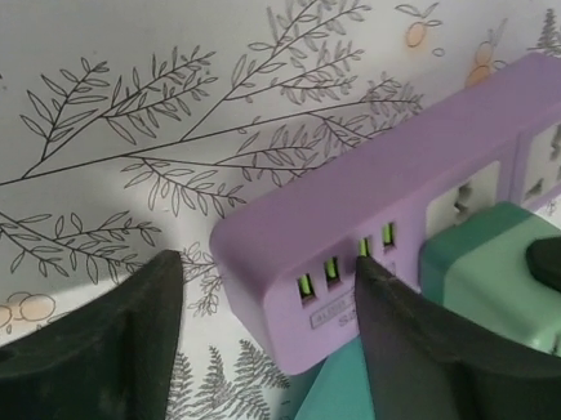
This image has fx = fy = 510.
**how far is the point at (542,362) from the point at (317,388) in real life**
~5.4 inches

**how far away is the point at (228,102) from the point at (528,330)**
~4.0 inches

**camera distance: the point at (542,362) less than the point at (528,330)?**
yes

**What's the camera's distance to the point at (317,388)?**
~7.8 inches

